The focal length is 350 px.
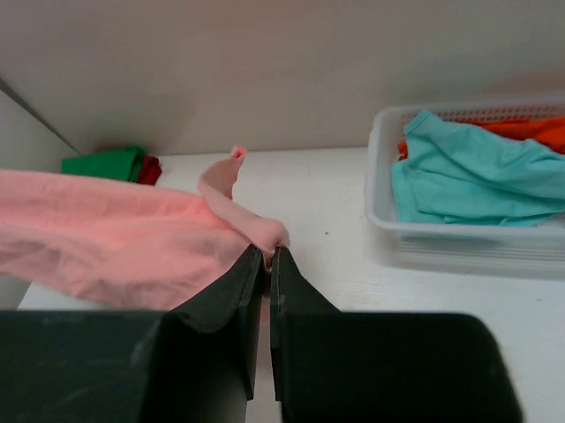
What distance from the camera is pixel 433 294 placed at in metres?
0.561

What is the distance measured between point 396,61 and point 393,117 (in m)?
0.114

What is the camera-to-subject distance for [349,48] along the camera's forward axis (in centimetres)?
57.0

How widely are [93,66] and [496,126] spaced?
2.569 ft

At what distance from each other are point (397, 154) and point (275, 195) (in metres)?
0.267

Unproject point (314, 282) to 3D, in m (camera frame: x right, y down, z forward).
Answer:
(0.058, 0.120, 0.630)

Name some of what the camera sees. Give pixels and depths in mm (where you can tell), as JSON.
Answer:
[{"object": "teal t-shirt", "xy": [468, 172], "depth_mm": 606}, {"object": "white lattice basket", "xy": [459, 242]}, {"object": "folded green t-shirt", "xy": [101, 163], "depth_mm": 908}]

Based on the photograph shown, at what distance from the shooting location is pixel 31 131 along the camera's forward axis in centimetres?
84.5

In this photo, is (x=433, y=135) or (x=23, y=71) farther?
(x=23, y=71)

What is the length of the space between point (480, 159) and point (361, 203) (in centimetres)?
22.1

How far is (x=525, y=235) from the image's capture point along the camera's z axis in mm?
470

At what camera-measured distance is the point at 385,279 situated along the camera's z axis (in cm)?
59.7

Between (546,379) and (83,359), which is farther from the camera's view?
(546,379)

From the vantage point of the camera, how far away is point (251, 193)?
782 millimetres

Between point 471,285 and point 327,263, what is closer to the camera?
point 471,285

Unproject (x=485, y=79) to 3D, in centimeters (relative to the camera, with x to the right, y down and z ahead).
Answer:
(34.4, -23.4, 58.1)

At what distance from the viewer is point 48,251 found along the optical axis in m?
0.201

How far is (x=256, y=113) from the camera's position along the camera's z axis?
0.729 meters
